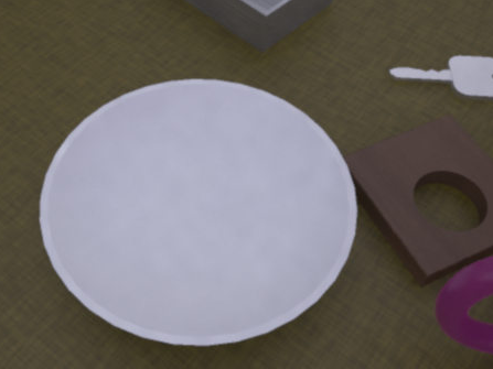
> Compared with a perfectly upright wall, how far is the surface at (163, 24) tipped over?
90°.
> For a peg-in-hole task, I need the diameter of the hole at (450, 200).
0.031 m.
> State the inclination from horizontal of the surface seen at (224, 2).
90°.
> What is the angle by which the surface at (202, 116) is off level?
42°.
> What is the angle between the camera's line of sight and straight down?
35°.
